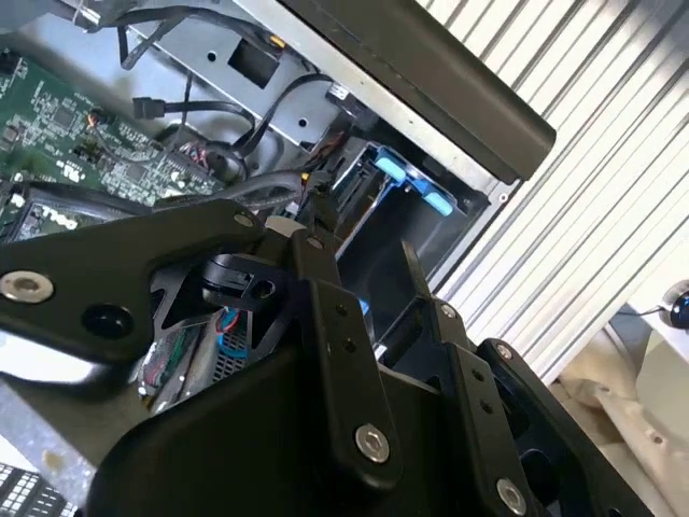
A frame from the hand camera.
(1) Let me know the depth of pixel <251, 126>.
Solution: 33.4 centimetres
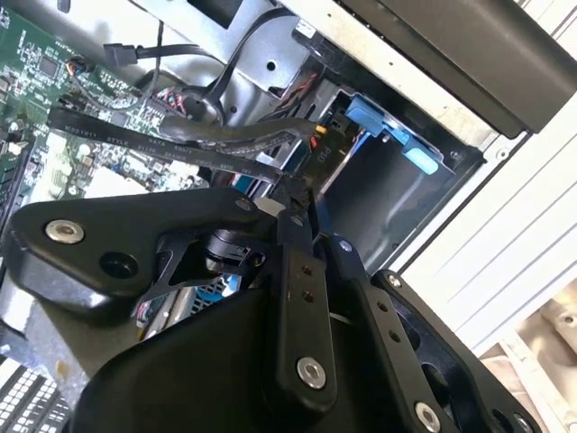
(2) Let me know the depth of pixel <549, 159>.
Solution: 32.0 centimetres
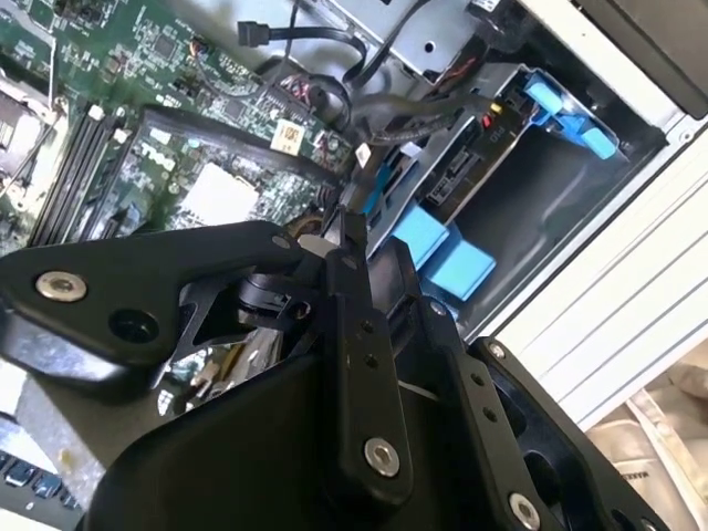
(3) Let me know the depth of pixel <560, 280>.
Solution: 38.9 centimetres
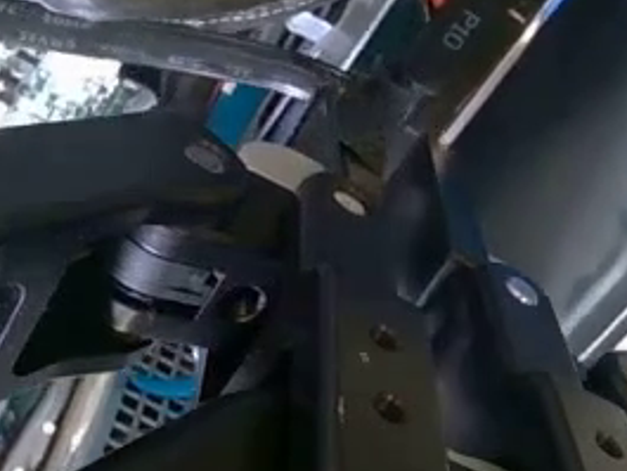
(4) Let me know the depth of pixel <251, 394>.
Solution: 8.9 centimetres
